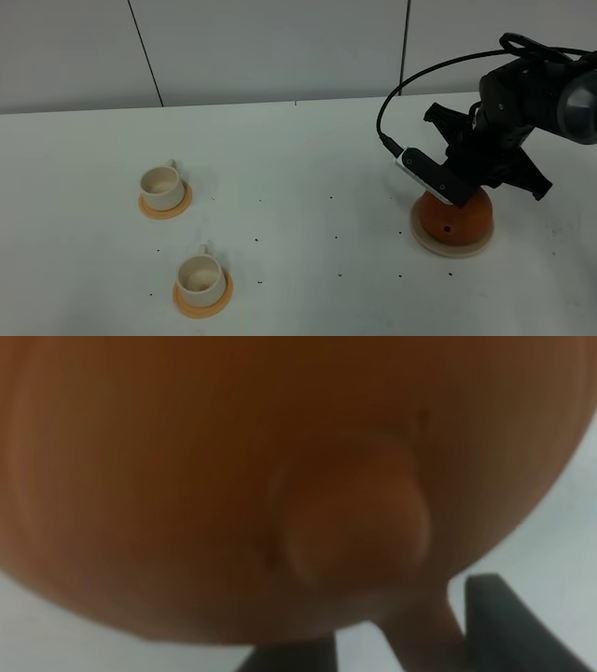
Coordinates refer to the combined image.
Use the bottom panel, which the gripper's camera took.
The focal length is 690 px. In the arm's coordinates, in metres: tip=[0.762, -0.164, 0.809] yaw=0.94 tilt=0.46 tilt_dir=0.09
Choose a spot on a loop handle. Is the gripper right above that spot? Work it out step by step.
Loop handle: pixel (421, 651)
Spot straight below the gripper: (393, 614)
Gap right in the picture ≈ 0.000 m
Gap up in the picture ≈ 0.007 m, ignoring height (the point only appears below the landing spot because of the viewpoint)
Picture right, in the arm's axes = (cos(yaw), sin(yaw)) = (cos(0.94), sin(0.94)) = (0.590, 0.808)
Picture up, in the arm's axes = (-sin(yaw), cos(yaw)) = (-0.808, 0.590)
Move = gap right * picture right + gap up * picture up = 0.000 * (0.590, 0.808) + 0.007 * (-0.808, 0.590) = (-0.006, 0.004) m
Goal = tip + move = (0.762, -0.164) + (-0.006, 0.004) = (0.756, -0.160) m
Length of the move = sqrt((-0.006)^2 + 0.004^2) = 0.007 m
Lined up (within 0.02 m)? 0.007 < 0.02, so yes
